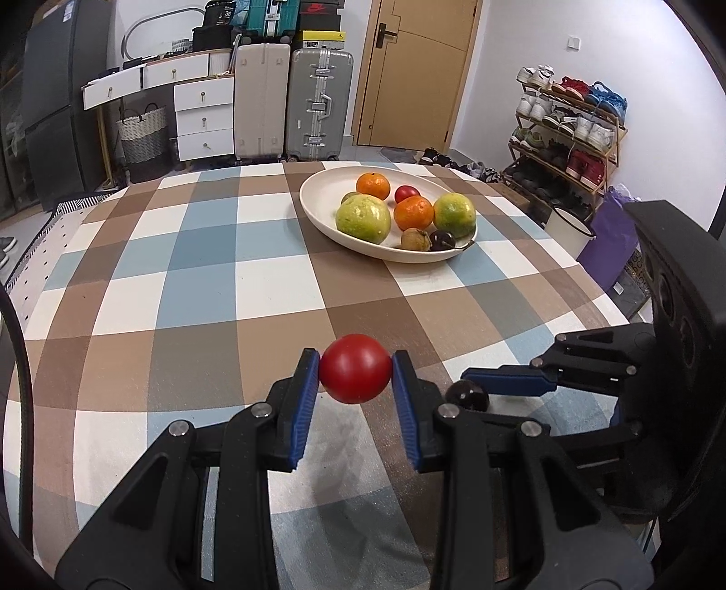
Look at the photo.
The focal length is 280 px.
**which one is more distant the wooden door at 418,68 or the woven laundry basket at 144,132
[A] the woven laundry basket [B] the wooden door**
B

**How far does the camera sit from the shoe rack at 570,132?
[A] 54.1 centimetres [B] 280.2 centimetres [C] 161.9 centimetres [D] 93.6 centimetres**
D

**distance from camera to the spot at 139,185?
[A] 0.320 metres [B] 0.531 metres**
A

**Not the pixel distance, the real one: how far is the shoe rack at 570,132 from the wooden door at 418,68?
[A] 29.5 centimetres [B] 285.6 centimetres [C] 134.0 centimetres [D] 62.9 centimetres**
C

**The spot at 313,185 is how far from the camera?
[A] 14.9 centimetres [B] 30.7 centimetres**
B

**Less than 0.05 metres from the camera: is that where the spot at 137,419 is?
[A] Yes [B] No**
B

